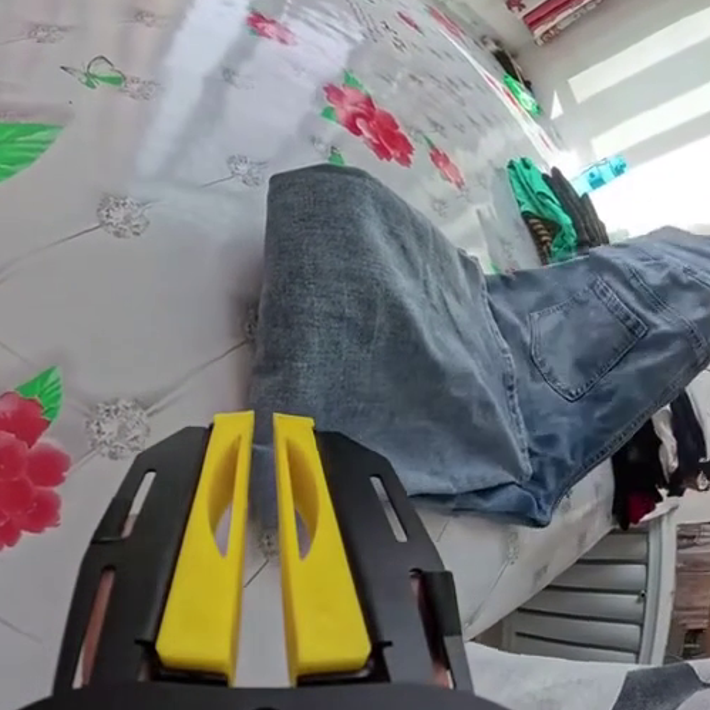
Input: In terms of distance from the camera, by what margin does point (49, 100) exceed point (215, 656)? Measure in centimeters. Digits only.
Output: 18.4
Input: In terms of distance from the camera, by what margin does point (522, 110) exceed point (520, 596)? Measure in centimeters. Digits only.
Output: 91.7
Input: In terms of distance from the camera, by what margin does point (114, 115) exceed point (121, 451)? Measure in centimeters. Digits only.
Output: 6.8
Input: Can you measure point (520, 596) to point (215, 656)? Measure in centimeters. Digits only.
Output: 54.7
Input: how far point (522, 110) from point (114, 115)
Measure in centimeters. Digits only.
Output: 158.9
Input: I need the actual distance from point (121, 451) to point (3, 595), not the on-screen one. Measure in centimeters. Digits only.
Output: 11.1
Input: Camera distance of point (3, 595)? Measure in centimeters. Digits only.
Output: 12.9
